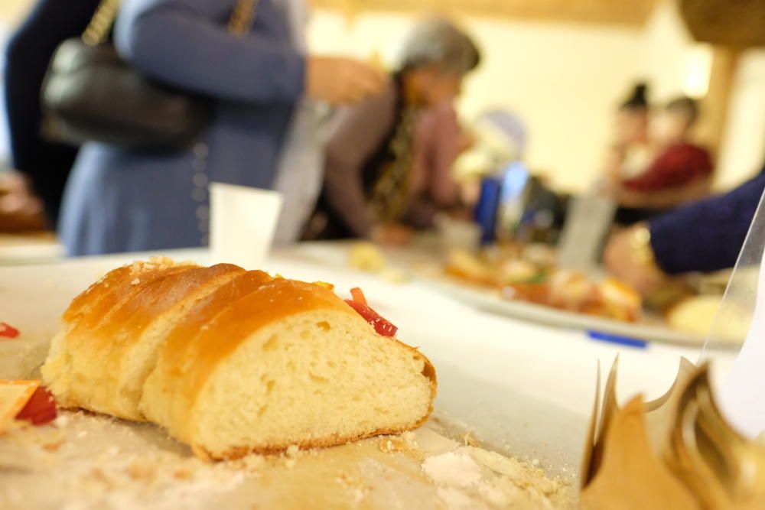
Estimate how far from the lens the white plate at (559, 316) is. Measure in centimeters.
About 80.9 centimeters
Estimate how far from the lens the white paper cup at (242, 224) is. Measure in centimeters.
About 75.3 centimeters
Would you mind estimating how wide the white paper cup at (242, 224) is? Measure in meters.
About 0.066 meters
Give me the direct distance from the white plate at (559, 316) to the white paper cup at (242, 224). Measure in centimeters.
About 34.9 centimeters
